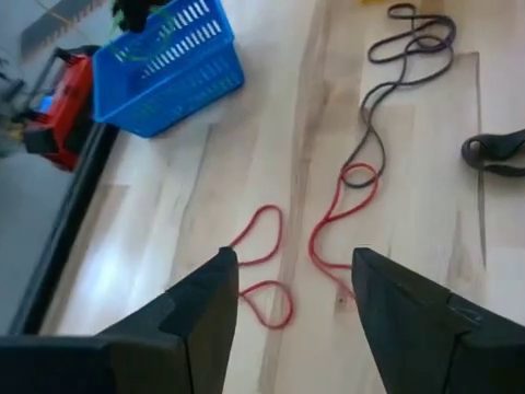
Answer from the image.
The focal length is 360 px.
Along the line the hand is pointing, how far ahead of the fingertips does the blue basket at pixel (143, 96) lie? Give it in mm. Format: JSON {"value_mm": 237}
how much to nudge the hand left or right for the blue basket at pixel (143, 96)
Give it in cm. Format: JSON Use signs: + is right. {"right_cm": -12.1}
